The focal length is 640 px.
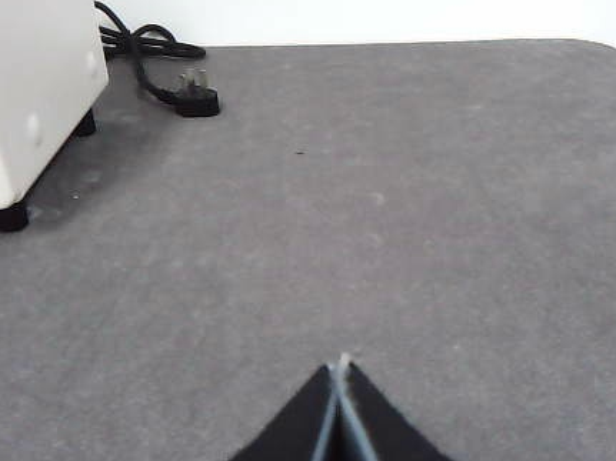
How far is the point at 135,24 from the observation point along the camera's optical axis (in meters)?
0.732

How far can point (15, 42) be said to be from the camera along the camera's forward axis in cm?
37.8

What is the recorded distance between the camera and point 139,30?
2.320 feet

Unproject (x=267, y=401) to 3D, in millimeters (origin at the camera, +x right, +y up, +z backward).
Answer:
(-18, -76, -283)

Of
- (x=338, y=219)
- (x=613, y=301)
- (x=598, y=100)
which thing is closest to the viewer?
(x=613, y=301)

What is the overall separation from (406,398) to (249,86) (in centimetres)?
42.5

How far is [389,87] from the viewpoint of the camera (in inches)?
24.91

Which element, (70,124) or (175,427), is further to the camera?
(70,124)

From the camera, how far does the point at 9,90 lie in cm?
36.8

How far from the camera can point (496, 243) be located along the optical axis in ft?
1.286

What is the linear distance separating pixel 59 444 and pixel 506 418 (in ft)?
0.614

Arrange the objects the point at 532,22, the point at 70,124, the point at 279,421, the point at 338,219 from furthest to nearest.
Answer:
the point at 532,22 → the point at 70,124 → the point at 338,219 → the point at 279,421

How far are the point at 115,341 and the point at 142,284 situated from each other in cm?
4.7

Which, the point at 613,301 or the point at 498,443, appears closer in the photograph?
the point at 498,443

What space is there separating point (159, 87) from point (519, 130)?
0.336 metres

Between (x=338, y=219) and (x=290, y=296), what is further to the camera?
(x=338, y=219)

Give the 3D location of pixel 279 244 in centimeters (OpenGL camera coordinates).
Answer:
(-1.7, -0.9, -39.2)

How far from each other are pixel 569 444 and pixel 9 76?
34.1cm

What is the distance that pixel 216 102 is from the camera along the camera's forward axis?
0.570 m

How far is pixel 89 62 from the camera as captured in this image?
0.501m

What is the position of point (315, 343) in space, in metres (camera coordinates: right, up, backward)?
(0.004, -0.056, -0.316)

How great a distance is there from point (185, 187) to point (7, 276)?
13.3 cm

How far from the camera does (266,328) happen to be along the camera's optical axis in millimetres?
326
